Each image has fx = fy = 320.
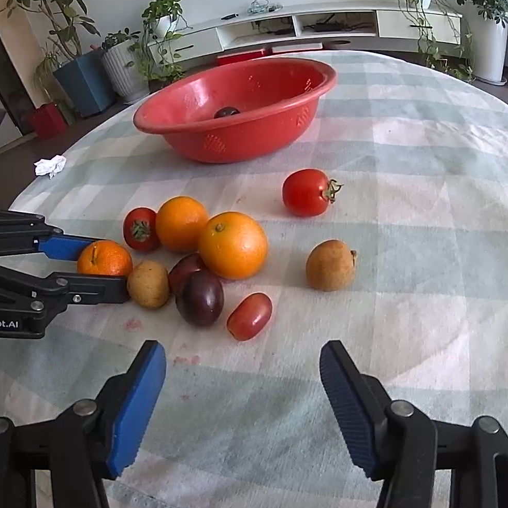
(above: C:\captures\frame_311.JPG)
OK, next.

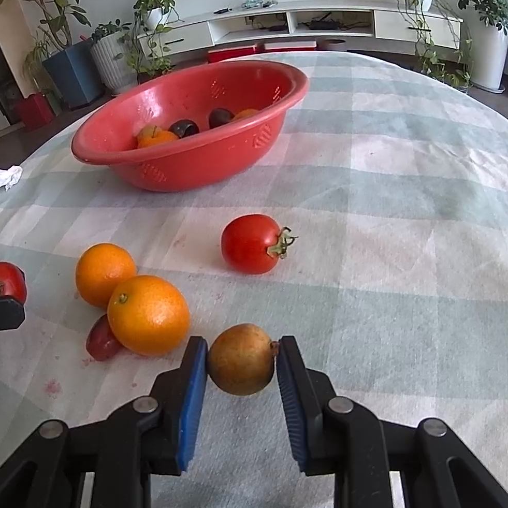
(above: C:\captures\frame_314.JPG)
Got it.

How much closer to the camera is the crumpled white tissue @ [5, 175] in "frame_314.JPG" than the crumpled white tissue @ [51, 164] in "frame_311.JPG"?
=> 5.1cm
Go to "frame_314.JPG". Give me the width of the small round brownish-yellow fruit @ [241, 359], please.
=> 2.4cm
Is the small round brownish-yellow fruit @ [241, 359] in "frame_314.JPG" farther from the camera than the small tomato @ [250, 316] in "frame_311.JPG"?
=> no
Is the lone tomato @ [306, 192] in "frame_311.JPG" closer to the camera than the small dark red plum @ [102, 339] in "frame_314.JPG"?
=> no
